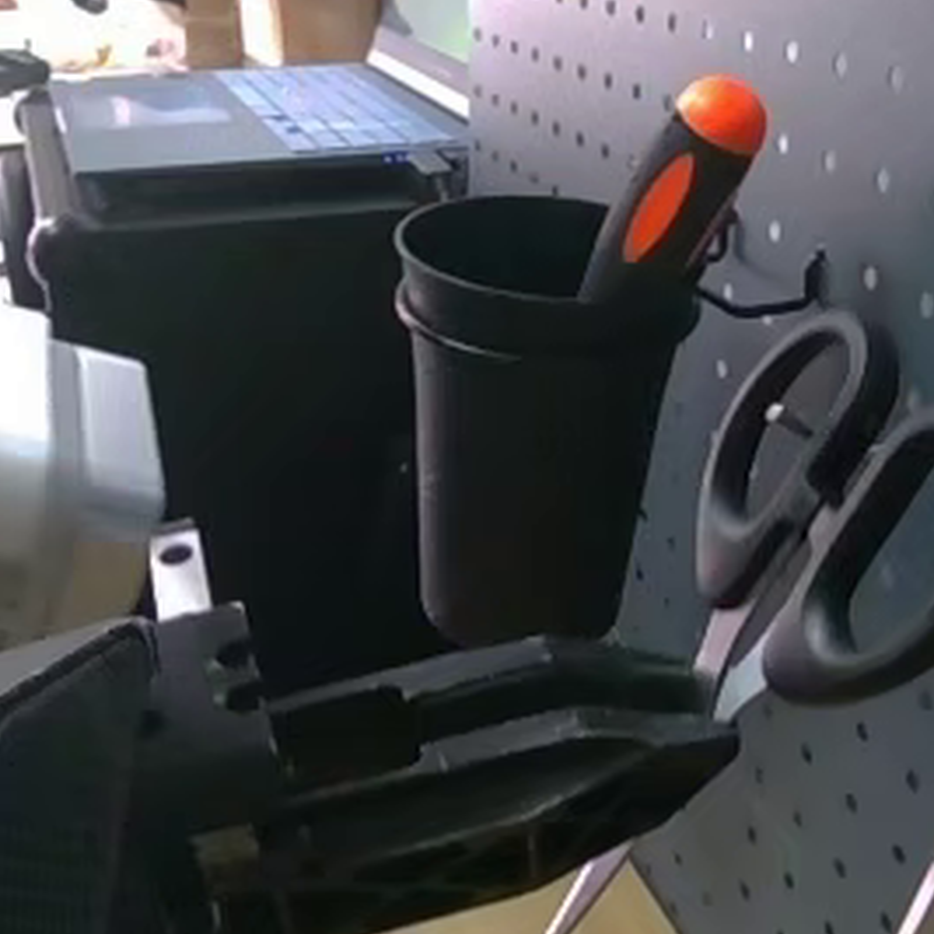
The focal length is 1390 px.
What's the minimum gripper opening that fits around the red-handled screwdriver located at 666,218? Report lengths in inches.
The red-handled screwdriver located at 666,218: about 0.9 inches.
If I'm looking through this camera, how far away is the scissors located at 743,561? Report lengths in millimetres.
Somewhere near 317 millimetres.
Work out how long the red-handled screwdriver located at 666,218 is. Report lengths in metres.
0.055 metres, roughly.
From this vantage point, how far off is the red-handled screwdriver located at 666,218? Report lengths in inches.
The camera is 13.0 inches from the red-handled screwdriver located at 666,218.
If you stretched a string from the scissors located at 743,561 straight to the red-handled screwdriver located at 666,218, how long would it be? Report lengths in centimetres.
Roughly 8.4 centimetres.
